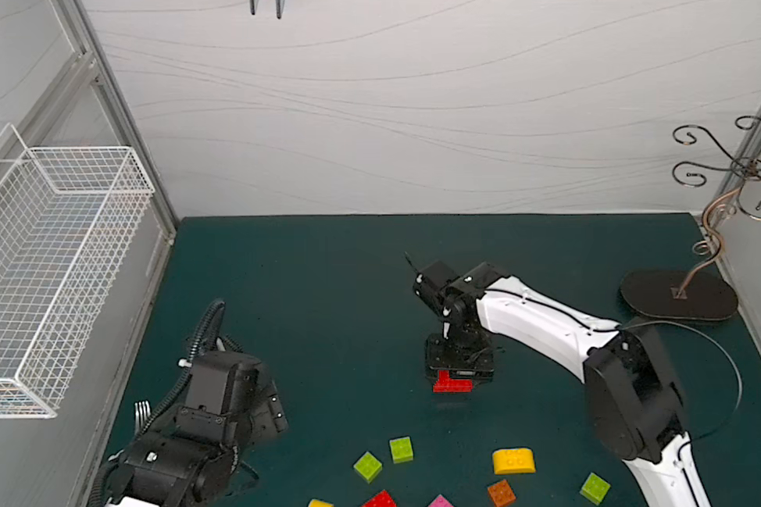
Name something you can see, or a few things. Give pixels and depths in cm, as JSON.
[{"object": "orange lego brick", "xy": [501, 493], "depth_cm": 85.3}, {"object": "yellow curved lego brick", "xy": [505, 460], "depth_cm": 88.7}, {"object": "black metal hook stand", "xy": [659, 293], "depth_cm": 110.0}]
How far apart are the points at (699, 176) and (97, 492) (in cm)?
84.1
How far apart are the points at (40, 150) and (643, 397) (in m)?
0.829
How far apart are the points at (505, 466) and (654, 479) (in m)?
0.310
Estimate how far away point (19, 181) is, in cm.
76.0
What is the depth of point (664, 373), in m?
0.609
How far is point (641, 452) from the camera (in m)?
0.589
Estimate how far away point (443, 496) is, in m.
0.851
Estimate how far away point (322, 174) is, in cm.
118.4
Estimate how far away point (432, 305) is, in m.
0.836
